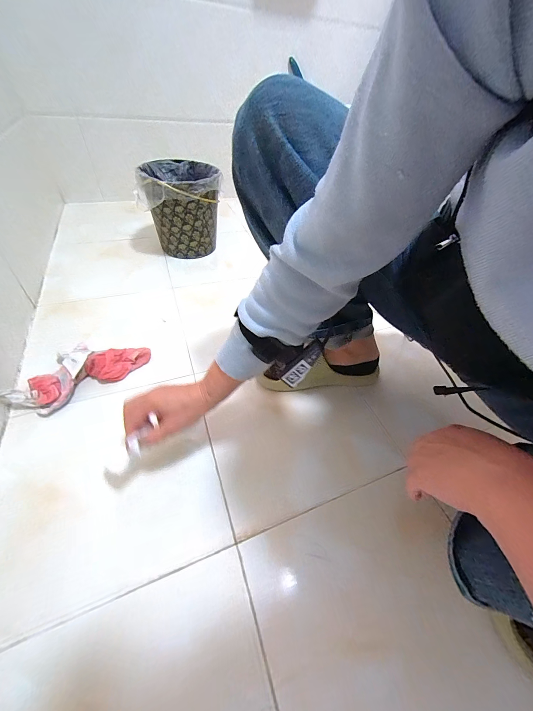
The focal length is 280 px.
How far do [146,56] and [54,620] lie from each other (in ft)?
4.615

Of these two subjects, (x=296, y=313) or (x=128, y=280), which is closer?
(x=296, y=313)

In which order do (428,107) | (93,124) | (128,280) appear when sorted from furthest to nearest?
(93,124) > (128,280) > (428,107)

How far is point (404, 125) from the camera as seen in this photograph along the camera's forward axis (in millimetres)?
138

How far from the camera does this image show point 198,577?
1.235 feet

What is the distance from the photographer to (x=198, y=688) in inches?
12.58

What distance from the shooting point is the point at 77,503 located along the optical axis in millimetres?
422

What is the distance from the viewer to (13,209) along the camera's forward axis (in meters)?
1.011

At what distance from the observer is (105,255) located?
33.79 inches

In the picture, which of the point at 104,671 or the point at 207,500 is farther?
the point at 207,500

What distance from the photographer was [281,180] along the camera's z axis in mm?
288

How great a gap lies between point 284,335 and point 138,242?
31.68 inches

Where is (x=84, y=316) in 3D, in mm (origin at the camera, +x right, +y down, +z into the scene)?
(-415, -96, 670)

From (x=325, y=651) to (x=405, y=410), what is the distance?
37.3 centimetres

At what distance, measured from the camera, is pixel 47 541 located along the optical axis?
0.391m

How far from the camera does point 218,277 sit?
825 millimetres

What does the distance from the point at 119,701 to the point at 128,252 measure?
35.75 inches

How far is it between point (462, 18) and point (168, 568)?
525 millimetres

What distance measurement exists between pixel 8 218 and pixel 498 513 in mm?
1489

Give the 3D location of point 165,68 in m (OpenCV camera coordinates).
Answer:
(-0.352, -1.019, 0.943)

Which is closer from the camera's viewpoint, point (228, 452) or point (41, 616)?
point (41, 616)

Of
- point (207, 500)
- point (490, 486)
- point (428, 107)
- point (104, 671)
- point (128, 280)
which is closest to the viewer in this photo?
point (428, 107)

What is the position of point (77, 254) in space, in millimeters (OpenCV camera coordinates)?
(-555, -305, 848)
